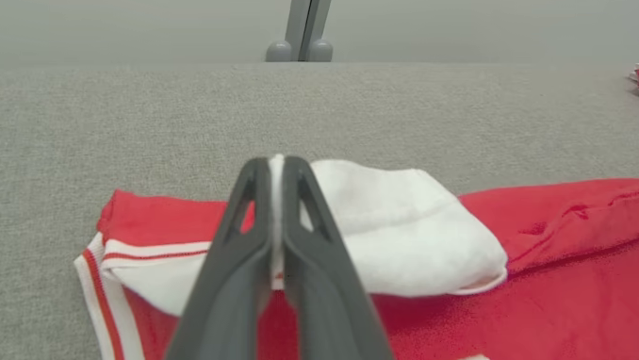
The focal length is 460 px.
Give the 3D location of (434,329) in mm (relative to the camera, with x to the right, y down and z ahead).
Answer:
(50, 65, 213)

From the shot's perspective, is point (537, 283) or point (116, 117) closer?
point (537, 283)

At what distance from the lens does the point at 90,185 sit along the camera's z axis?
245mm

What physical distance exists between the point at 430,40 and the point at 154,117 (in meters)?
0.613

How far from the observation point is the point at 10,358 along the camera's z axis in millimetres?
174

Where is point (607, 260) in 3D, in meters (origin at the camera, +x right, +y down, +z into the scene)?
(0.159, 0.044, 0.267)

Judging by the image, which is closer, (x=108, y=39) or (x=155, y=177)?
(x=155, y=177)

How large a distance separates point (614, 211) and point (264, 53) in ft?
1.793

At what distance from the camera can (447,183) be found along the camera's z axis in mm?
295

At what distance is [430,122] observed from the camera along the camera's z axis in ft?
1.151

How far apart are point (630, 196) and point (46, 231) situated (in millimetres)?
315

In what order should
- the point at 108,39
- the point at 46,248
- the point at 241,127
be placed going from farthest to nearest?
1. the point at 108,39
2. the point at 241,127
3. the point at 46,248

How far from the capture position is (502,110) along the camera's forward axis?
0.383 meters

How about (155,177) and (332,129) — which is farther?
(332,129)

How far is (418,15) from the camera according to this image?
75.2 centimetres

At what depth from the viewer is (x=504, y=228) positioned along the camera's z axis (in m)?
0.253

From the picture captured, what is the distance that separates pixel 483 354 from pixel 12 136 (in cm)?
28.1

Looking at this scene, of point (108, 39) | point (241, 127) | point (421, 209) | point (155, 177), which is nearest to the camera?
point (421, 209)

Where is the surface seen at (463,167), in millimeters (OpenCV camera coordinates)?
(95, -9, 311)

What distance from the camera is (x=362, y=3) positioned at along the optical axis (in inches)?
27.84

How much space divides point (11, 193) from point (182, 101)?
5.07 inches

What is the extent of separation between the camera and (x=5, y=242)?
209 millimetres

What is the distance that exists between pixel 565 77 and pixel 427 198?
36.8cm
